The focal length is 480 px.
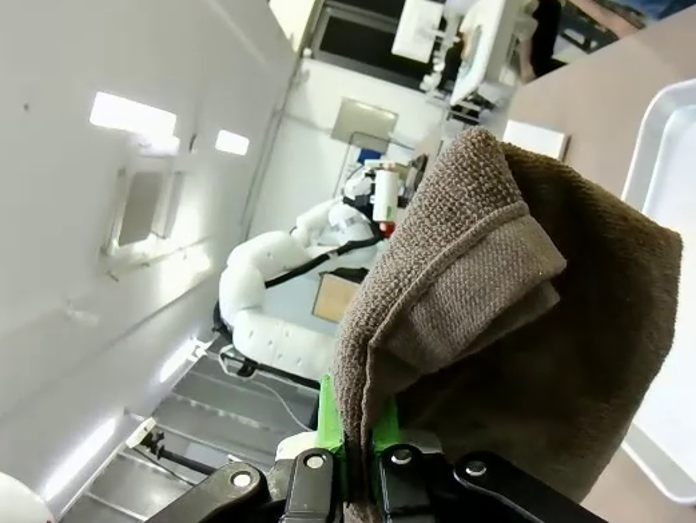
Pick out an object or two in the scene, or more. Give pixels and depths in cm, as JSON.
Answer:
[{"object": "brown cloth", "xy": [500, 316], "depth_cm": 10.8}]

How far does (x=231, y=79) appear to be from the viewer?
3913 mm

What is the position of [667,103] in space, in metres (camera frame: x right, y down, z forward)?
(0.360, -0.175, 0.448)

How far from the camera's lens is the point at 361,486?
11.1 cm

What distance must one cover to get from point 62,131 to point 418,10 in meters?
4.11

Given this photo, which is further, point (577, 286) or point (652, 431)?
point (652, 431)

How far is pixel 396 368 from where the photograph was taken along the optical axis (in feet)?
0.36

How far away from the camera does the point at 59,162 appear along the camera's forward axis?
6.969 ft

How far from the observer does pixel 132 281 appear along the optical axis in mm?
3262

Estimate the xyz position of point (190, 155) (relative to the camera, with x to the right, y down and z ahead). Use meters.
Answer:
(-1.220, -0.817, 3.602)

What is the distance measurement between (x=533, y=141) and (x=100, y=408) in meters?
3.43

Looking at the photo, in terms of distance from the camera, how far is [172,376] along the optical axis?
4.47 m

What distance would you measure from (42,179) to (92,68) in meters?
0.62

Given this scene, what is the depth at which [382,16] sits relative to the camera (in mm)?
5344

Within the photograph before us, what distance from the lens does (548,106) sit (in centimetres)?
90.6

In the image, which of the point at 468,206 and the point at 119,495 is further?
the point at 119,495

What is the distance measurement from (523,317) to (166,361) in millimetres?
4582
